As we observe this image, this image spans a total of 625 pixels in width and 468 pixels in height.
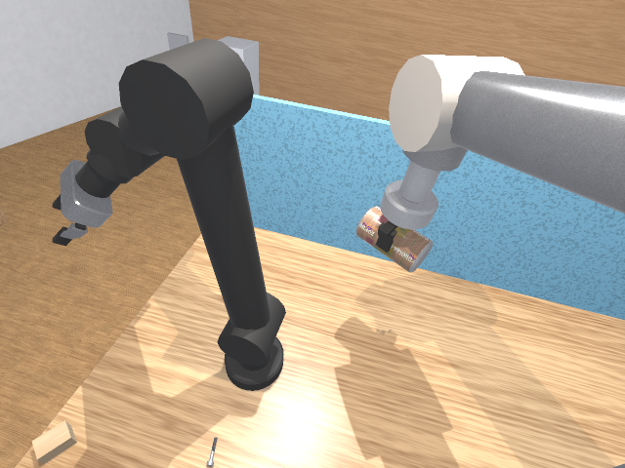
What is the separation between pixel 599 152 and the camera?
225mm

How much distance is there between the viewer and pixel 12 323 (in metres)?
1.661

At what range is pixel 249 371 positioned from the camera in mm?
623

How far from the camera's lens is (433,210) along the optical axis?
0.491 m

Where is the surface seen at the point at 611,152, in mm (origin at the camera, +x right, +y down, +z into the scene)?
(201, -55, 218)

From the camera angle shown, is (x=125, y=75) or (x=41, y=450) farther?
(x=41, y=450)

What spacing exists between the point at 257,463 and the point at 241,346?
0.200m

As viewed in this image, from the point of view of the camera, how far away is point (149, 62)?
0.875ft

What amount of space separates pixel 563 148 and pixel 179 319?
0.733 metres

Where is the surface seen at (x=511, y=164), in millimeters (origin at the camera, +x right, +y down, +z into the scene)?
(187, -66, 307)

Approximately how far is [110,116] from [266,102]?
39.7cm

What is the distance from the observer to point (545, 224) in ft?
2.589

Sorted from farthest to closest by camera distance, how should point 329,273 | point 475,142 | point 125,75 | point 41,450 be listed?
point 329,273
point 41,450
point 475,142
point 125,75

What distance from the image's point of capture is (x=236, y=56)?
33.5 centimetres

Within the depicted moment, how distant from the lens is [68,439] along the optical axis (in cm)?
52.4

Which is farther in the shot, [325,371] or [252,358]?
[325,371]

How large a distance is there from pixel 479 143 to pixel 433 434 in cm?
54.3
